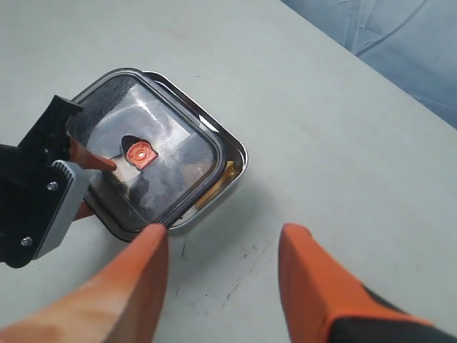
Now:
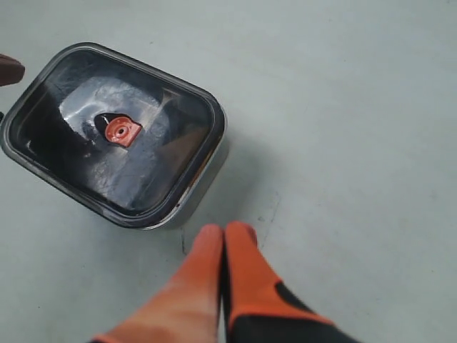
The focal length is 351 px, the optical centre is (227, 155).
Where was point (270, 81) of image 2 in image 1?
[285, 138]
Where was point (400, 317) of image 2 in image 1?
out of view
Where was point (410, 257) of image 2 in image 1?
hidden
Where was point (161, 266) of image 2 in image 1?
hidden
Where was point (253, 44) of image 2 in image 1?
[277, 105]
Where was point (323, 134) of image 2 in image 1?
[319, 193]
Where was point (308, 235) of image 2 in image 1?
hidden
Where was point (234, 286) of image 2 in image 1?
on the gripper
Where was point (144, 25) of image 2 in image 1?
[189, 62]
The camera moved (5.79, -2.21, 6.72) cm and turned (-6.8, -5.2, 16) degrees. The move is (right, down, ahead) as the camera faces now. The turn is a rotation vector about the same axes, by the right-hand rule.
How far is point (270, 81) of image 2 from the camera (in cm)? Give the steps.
In image 1: (285, 138)
Lens distortion: small
With the camera's turn undone = (285, 138) rotated by (6.8, 5.2, -16) degrees = (306, 75)
Parallax in x = 306 − 270 = 36 px
Pixels from centre = 306 − 227 = 79 px
Depth = (focal length × move right − pixels from centre × move ahead) ÷ parallax = (351 × 5.79 − 79 × 6.72) ÷ 36 = (2032.29 − 530.88) ÷ 36 = 1501.41 ÷ 36 = 41.7 cm
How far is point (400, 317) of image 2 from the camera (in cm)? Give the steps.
In image 1: out of view, so can't triangulate
Depth by eye ≈ 30.1 cm
